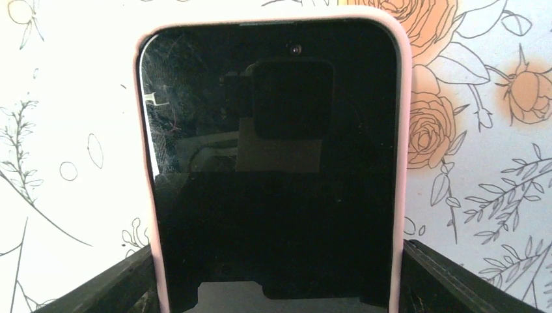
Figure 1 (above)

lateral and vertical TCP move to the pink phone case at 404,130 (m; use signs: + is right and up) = (0.03, 0.05)
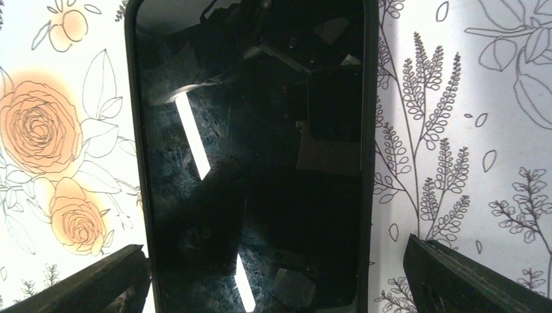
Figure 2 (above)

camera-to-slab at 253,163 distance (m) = 0.10
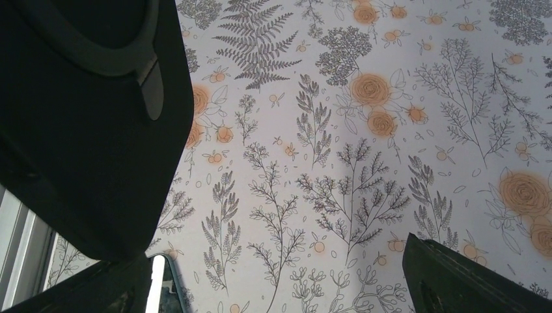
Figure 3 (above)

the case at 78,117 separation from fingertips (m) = 0.07
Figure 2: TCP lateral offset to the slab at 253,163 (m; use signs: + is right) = -0.01
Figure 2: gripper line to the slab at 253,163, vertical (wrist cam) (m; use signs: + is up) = 0.03
